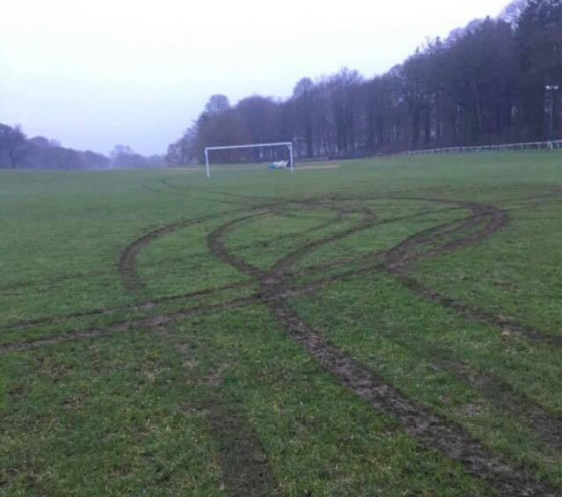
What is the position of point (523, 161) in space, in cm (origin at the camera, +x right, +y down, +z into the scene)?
(2056, -738, 4469)

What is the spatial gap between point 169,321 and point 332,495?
5154 millimetres

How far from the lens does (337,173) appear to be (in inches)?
1914

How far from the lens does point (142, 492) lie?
453cm

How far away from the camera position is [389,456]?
488 cm

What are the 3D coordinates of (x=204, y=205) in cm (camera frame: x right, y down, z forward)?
(-385, -217, 2653)

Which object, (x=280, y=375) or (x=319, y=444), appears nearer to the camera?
(x=319, y=444)

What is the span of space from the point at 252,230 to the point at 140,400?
39.2ft

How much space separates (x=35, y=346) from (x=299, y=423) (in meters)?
4.68

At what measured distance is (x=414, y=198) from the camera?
77.7 ft

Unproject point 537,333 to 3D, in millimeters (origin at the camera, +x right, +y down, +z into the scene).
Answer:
(3648, 1212, 7492)

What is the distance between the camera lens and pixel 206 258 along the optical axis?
1382 centimetres

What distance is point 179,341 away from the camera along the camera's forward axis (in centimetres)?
798

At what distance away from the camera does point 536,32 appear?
70.4m

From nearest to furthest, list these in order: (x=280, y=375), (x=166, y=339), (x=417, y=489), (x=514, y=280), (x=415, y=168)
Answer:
(x=417, y=489)
(x=280, y=375)
(x=166, y=339)
(x=514, y=280)
(x=415, y=168)

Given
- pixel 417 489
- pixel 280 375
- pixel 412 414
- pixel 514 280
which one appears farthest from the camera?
pixel 514 280

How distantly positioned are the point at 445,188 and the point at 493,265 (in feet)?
53.1

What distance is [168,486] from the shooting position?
4594 millimetres

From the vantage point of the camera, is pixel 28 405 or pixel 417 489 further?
pixel 28 405

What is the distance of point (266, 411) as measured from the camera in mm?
5766

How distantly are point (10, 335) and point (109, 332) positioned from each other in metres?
1.57

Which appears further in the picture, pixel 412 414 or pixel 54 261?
pixel 54 261

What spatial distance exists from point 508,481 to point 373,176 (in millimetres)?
37474
